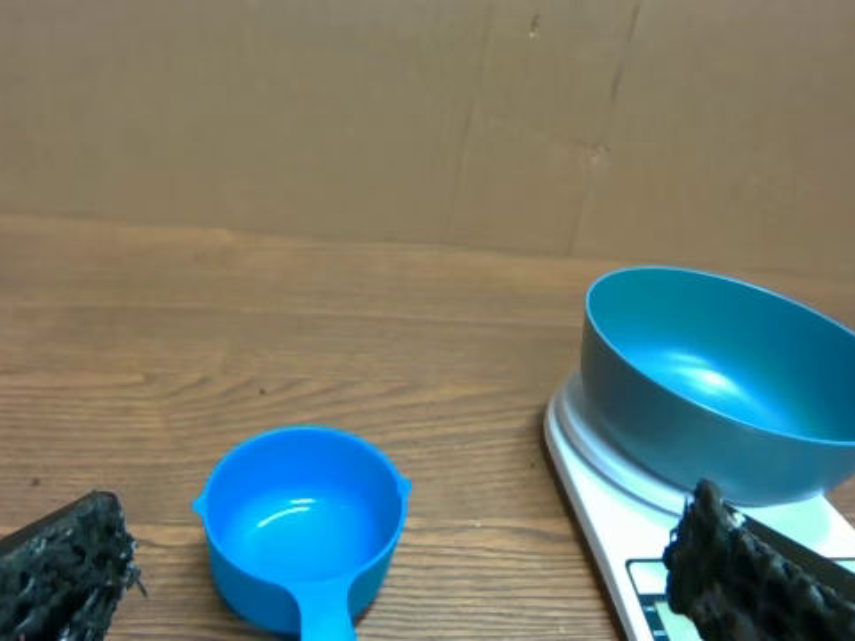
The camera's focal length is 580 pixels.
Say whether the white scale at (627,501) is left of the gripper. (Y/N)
N

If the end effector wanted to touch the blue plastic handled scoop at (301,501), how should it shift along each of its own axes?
Left 56 millimeters, down 135 millimeters, forward 149 millimeters

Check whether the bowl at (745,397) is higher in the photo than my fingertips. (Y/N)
Y

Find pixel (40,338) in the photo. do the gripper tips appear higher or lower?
Lower

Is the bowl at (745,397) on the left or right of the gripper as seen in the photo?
Right

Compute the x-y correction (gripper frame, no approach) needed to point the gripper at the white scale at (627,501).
Right 114 millimeters, down 148 millimeters

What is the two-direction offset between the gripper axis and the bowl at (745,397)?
Right 214 millimeters, down 135 millimeters

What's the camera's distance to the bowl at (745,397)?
Approximately 372 millimeters

